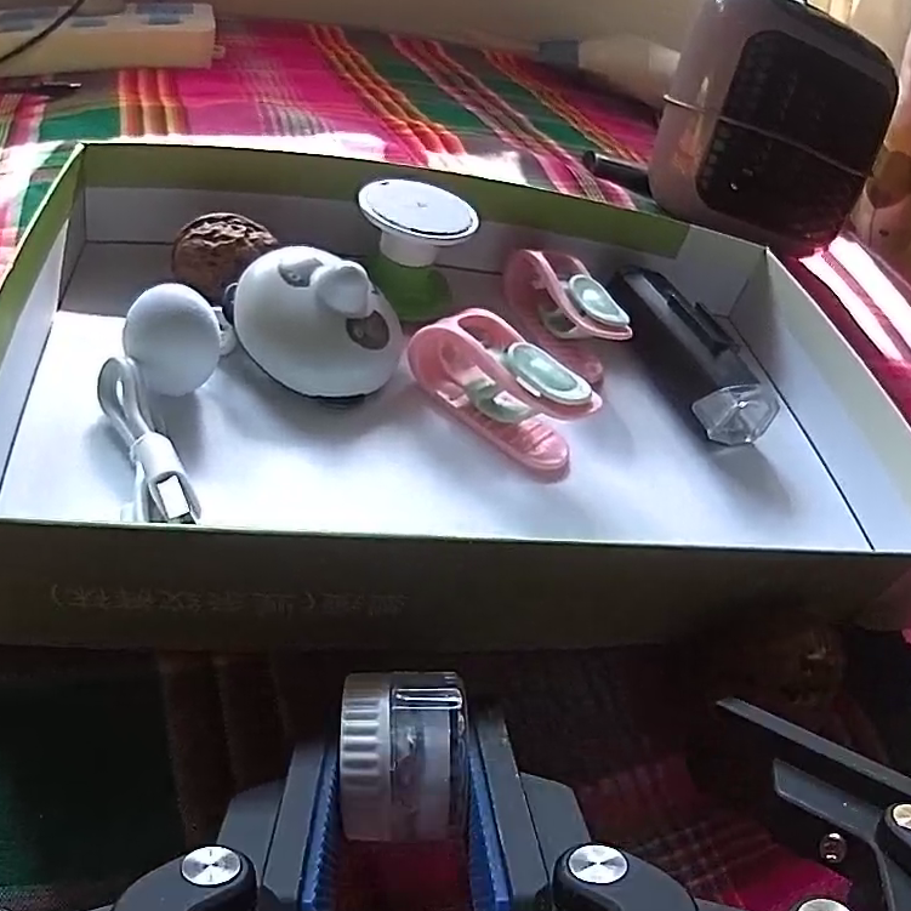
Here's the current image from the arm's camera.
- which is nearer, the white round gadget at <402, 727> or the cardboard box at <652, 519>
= white round gadget
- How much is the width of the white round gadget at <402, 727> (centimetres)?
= 1.7
